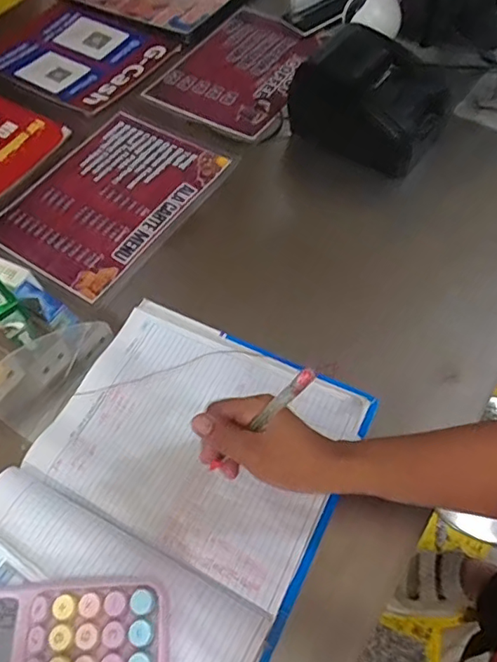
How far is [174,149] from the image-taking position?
0.741m

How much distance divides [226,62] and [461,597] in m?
1.198

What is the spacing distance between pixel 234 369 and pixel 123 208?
0.291m

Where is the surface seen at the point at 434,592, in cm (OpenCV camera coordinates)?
(41.3, 58.2, 120.3)

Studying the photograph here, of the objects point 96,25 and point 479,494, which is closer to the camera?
point 479,494

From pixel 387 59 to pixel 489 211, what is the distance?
0.235 m

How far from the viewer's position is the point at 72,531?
45.6cm

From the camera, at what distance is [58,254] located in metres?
0.651

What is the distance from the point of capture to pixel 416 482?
0.408 m

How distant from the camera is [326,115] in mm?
677

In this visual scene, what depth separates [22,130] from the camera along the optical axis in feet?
2.608

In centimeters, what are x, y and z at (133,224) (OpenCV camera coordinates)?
(-14.6, -13.6, 67.2)

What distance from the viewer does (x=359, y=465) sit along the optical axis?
0.410 metres

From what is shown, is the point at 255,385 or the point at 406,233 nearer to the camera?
the point at 255,385

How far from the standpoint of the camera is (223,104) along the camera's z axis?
2.659 feet

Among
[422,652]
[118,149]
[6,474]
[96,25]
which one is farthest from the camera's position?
[422,652]

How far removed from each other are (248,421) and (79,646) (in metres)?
0.195

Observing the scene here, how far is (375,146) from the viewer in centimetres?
67.1

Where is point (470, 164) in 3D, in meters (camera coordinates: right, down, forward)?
(0.292, -0.219, 0.696)

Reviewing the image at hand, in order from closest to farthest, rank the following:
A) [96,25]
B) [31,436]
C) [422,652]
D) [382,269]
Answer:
1. [31,436]
2. [382,269]
3. [96,25]
4. [422,652]

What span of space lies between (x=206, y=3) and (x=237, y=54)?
14.3cm

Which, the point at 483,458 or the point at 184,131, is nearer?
the point at 483,458

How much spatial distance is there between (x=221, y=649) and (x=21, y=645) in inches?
5.67
